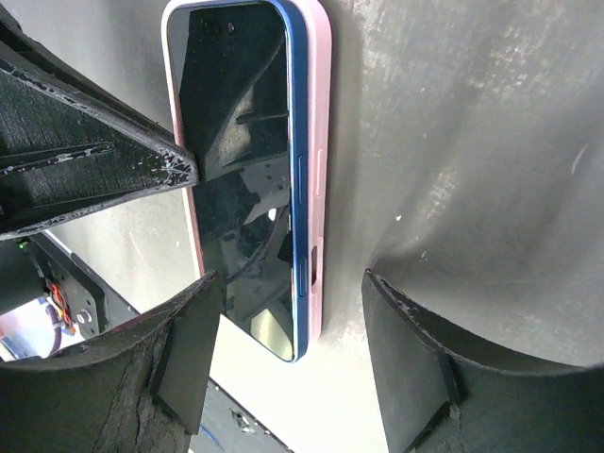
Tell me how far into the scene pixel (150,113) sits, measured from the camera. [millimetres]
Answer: 189 millimetres, roughly.
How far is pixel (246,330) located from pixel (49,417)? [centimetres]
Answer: About 14.2 centimetres apart.
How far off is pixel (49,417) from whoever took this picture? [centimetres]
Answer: The camera is 5.0 centimetres from pixel (49,417).
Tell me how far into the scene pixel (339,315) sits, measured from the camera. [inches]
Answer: The depth is 6.6 inches.
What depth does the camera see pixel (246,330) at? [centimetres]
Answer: 18.9 centimetres or so.
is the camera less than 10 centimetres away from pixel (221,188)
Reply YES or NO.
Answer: NO
